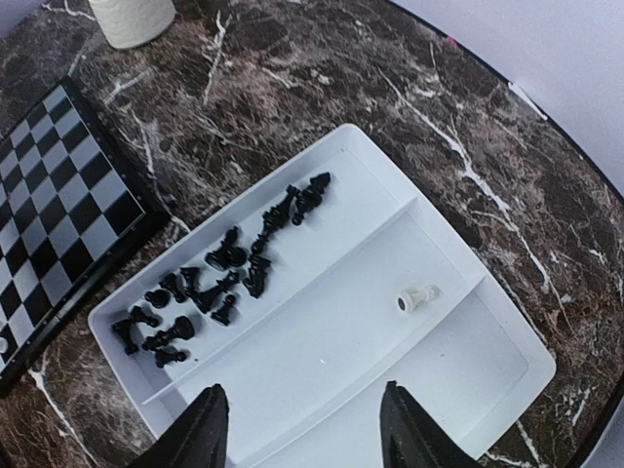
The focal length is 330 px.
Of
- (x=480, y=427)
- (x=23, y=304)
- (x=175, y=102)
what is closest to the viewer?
(x=480, y=427)

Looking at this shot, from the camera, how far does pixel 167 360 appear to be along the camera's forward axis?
9.14 inches

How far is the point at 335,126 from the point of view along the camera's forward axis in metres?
0.300

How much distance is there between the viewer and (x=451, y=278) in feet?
0.825

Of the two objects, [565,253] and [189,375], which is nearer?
[189,375]

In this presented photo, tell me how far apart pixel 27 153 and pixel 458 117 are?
1.582ft

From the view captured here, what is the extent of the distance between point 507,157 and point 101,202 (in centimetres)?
39.3

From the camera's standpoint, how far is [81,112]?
0.991 feet

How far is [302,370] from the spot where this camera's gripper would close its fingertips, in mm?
151

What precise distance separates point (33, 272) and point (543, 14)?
0.585 metres

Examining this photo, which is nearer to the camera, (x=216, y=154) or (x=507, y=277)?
(x=507, y=277)

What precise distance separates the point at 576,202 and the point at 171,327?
1.339 ft

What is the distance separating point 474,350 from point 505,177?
0.166 m

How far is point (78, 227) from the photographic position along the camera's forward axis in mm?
261

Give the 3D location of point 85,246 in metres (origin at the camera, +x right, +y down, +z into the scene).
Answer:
(-0.195, 0.010, 0.256)

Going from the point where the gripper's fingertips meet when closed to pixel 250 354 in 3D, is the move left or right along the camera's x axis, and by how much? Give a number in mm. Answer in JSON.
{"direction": "left", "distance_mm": 41}

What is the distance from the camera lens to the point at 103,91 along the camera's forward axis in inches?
13.03

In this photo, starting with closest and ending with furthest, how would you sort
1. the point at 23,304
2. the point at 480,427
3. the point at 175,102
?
the point at 480,427
the point at 23,304
the point at 175,102

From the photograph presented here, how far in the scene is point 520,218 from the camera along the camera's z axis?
0.881 ft

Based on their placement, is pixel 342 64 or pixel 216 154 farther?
pixel 342 64

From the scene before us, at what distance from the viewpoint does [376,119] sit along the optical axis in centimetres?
30.1

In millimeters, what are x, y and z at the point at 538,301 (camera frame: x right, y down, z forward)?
(212, 60, 245)

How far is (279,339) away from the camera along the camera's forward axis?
24.3 centimetres

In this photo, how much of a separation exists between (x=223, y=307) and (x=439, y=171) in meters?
0.219

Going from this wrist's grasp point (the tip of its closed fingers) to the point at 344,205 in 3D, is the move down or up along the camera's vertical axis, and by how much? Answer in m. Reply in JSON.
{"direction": "up", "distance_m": 0.076}

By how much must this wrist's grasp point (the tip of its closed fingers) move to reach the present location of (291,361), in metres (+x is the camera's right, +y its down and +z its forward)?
(-0.009, 0.043, 0.145)

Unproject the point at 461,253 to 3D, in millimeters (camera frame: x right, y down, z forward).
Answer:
(120, 14, 235)
